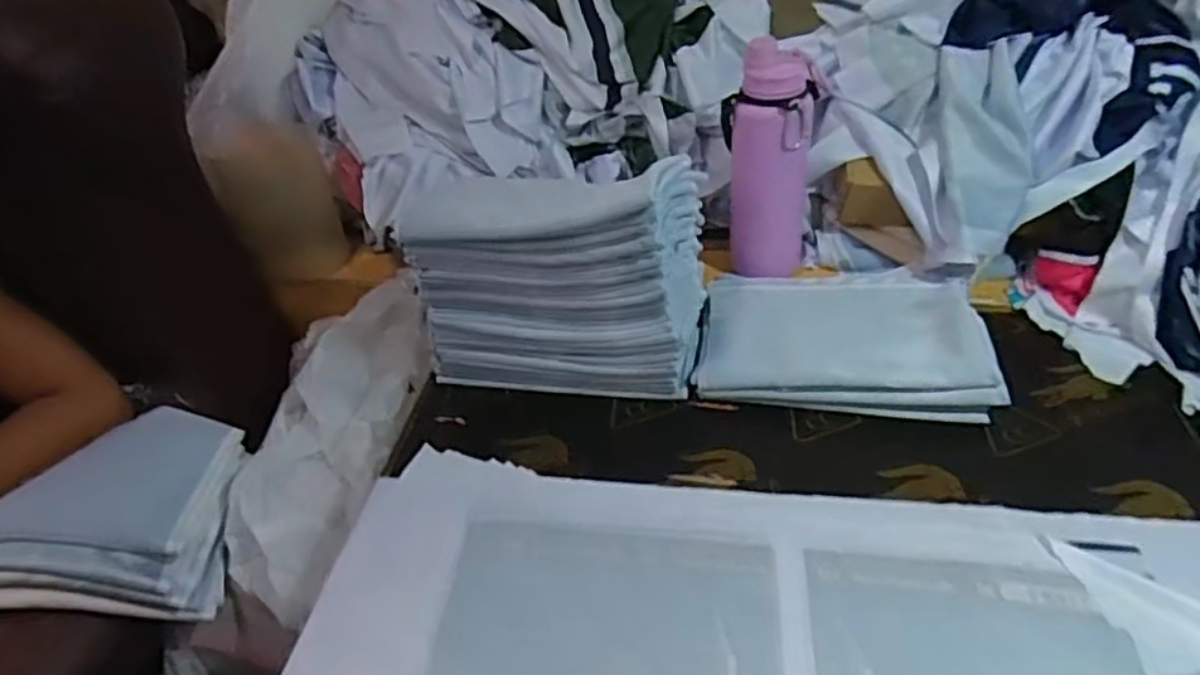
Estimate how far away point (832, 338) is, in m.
0.845
